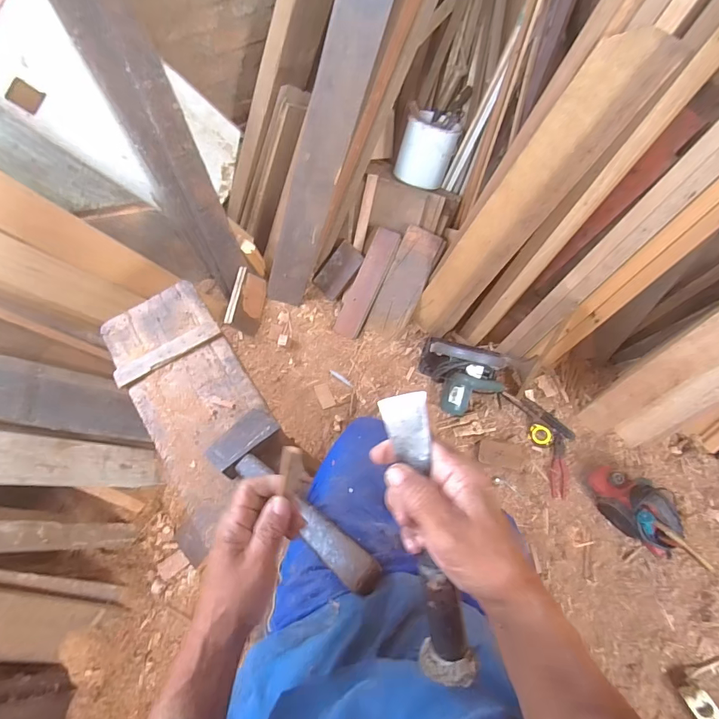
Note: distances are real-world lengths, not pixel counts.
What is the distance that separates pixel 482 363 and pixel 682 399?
21.03 inches

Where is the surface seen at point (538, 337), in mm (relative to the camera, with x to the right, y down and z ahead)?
(551, -69, 1268)

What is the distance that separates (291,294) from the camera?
54.34 inches

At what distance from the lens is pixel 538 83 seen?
1.03 metres

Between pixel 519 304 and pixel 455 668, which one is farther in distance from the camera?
pixel 519 304

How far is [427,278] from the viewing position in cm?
134.7

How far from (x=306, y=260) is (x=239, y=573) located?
106.9 cm

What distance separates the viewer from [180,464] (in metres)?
0.67

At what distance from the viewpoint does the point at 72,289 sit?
0.99 m

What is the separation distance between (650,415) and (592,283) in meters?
0.46

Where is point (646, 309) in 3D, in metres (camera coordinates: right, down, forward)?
(0.874, -0.154, 1.257)

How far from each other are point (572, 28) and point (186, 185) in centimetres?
102.2

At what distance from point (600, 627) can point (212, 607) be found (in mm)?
1219

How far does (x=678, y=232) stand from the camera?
0.91 m

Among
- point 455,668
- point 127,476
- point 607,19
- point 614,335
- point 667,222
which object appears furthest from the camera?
point 614,335

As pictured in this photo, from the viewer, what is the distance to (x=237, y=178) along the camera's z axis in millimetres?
1424

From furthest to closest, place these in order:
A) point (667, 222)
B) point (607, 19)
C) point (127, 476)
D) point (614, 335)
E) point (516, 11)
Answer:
point (614, 335) > point (516, 11) > point (127, 476) > point (667, 222) > point (607, 19)

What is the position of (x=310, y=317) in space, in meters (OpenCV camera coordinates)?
(-0.167, -0.143, 1.401)

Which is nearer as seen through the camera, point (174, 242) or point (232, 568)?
point (232, 568)

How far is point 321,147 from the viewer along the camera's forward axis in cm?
107.5

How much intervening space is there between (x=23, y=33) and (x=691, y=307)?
1.82m

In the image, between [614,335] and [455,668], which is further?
[614,335]

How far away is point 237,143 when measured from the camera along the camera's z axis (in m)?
1.36
